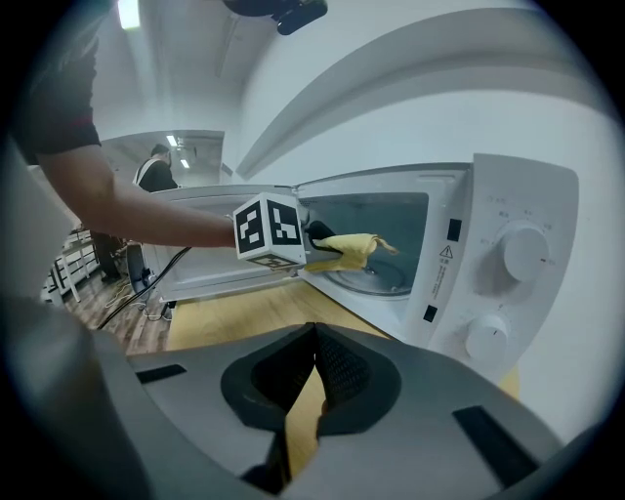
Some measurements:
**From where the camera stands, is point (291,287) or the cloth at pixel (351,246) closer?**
The cloth at pixel (351,246).

